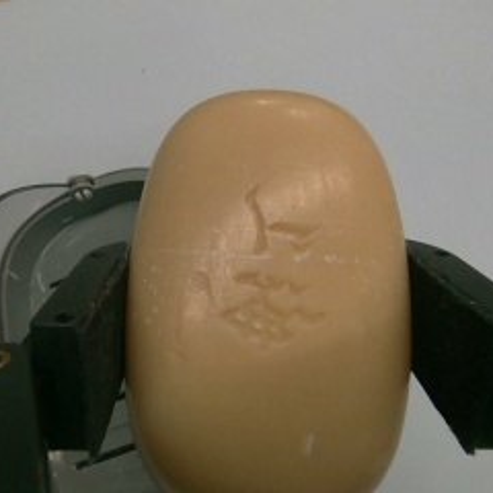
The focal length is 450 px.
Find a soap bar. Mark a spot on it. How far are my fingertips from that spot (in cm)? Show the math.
Where the fingertips would meet: at (256, 272), depth: about 11.2 cm
Soap bar: at (268, 325), depth: about 7.7 cm
Forward = object depth - fingertip depth = 7.7 - 11.2 = -3.5 cm
Right of the fingertips: about -0.1 cm
Down from the fingertips: about 0.7 cm
Straight-line distance = sqrt(forward^2 + right^2 + down^2) = sqrt((-3.5)^2 + (-0.1)^2 + 0.7^2) = 3.6 cm
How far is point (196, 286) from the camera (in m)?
0.080
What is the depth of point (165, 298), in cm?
8.1
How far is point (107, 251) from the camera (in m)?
0.094
